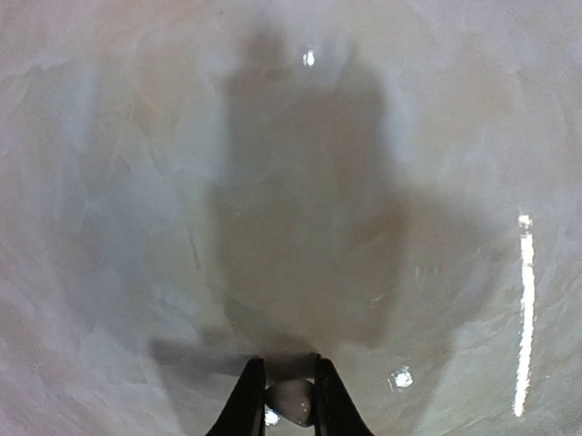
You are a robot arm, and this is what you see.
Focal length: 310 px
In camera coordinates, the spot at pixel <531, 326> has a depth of 91 millimeters.
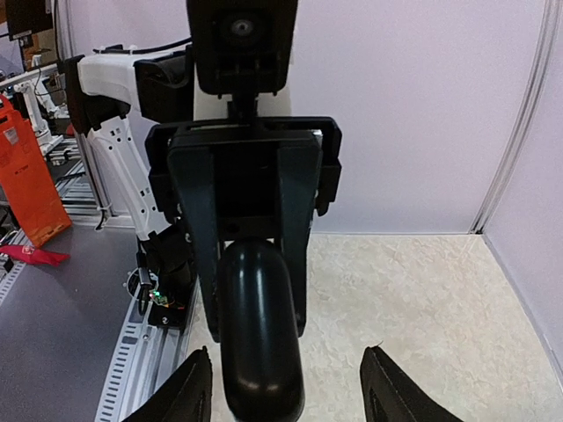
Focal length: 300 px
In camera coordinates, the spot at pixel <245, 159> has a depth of 136 millimeters.
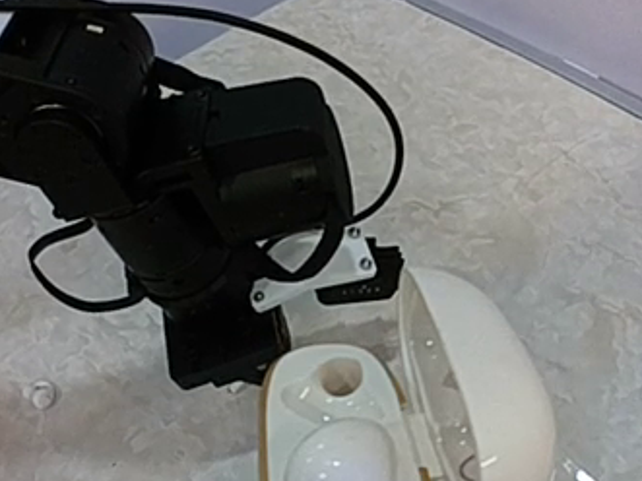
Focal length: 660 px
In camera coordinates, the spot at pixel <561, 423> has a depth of 394 millimeters.
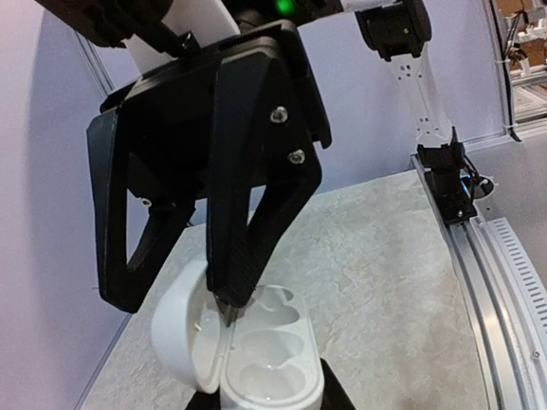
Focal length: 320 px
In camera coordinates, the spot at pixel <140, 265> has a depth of 113 millimeters.
